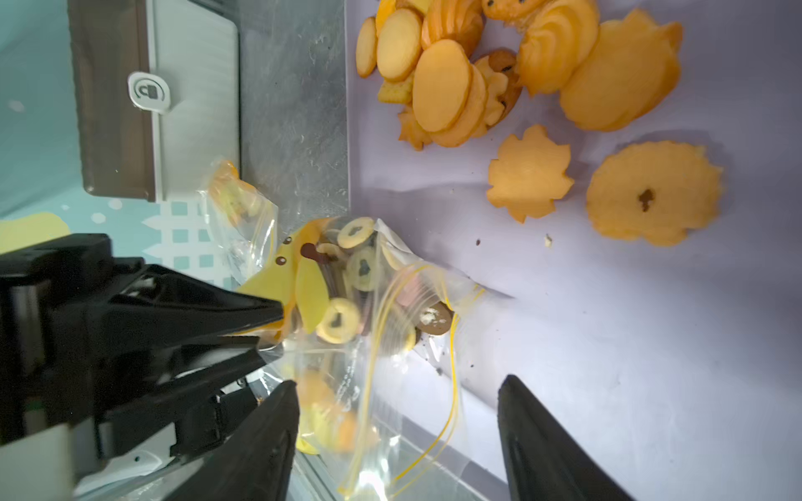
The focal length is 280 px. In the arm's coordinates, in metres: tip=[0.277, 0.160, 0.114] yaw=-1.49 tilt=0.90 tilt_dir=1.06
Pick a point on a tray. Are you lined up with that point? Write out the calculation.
Tray: at (650, 340)
Going straight down, the gripper lands at: (520, 335)
Offset right in the image: about 0.056 m
Offset up in the image: about 0.011 m
Image right, in the arm's axes = (cos(yaw), sin(yaw)) = (cos(-1.49), sin(-1.49)) = (0.081, -0.997)
Image up, in the arm's axes = (-sin(yaw), cos(yaw)) = (0.997, 0.081)
Move = offset right * image right + offset up * image up = 0.056 * (0.081, -0.997) + 0.011 * (0.997, 0.081) = (0.016, -0.055) m
New position = tip + move = (0.277, 0.160) + (0.016, -0.055) = (0.293, 0.105) m
Length of the move = sqrt(0.016^2 + (-0.055)^2) = 0.057 m
Lined up (within 0.02 m)? 0.057 >= 0.02, so no
